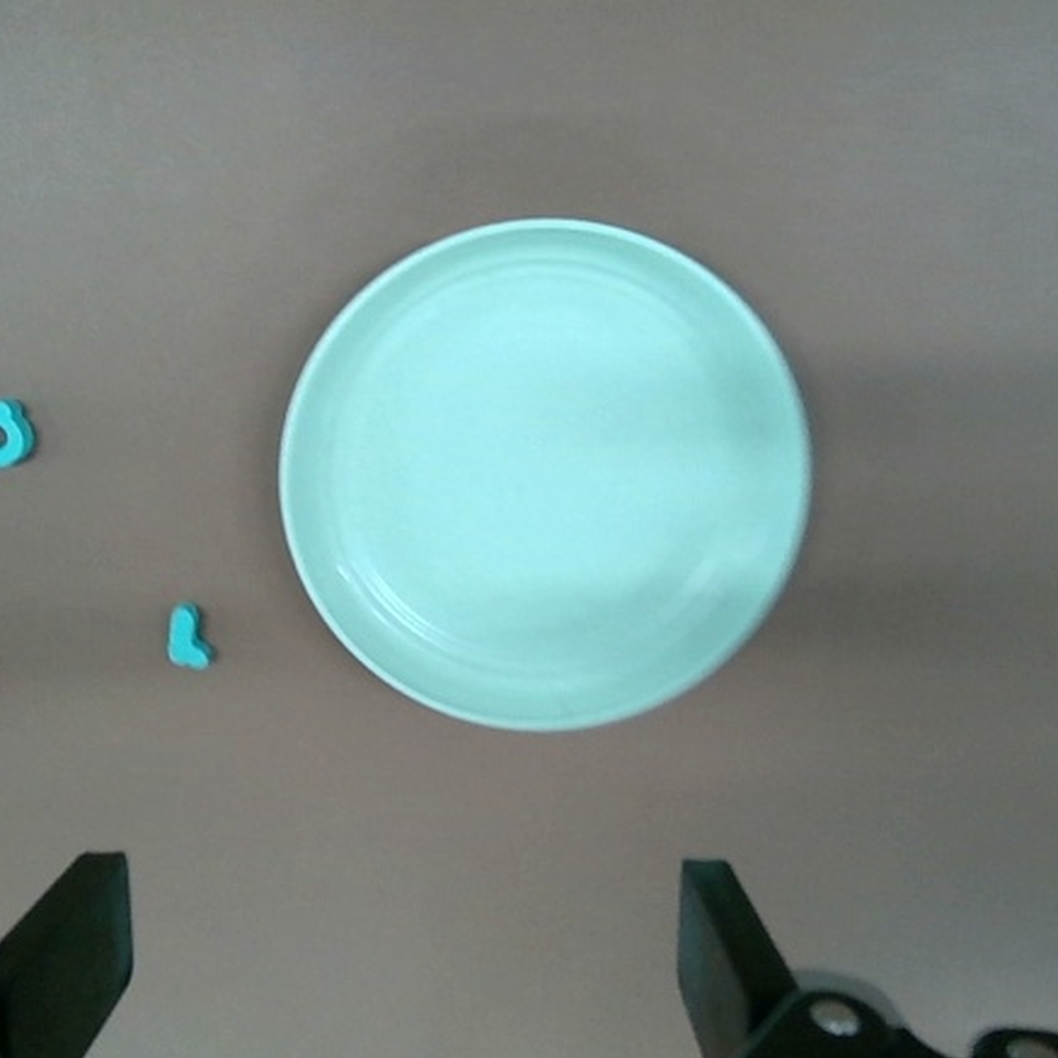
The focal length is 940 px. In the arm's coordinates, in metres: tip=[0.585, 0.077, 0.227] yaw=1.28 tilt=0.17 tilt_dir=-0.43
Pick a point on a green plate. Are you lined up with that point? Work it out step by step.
Green plate: at (543, 473)
Where the gripper would land: (456, 529)
Error right in the picture ≈ 0.035 m
Error up in the picture ≈ 0.023 m
Picture right, in the arm's axes = (cos(yaw), sin(yaw)) = (cos(1.28), sin(1.28)) = (0.287, 0.958)
Picture up, in the arm's axes = (-sin(yaw), cos(yaw)) = (-0.958, 0.287)
Move = error right × picture right + error up × picture up = 0.035 × (0.287, 0.958) + 0.023 × (-0.958, 0.287) = (-0.012, 0.040) m
Goal = tip + move = (0.585, 0.077) + (-0.012, 0.040) = (0.573, 0.117) m
Distance to move = √((-0.012)² + 0.040²) = 0.042 m
Lined up (within 0.02 m)? 0.042 ≥ 0.02, so no
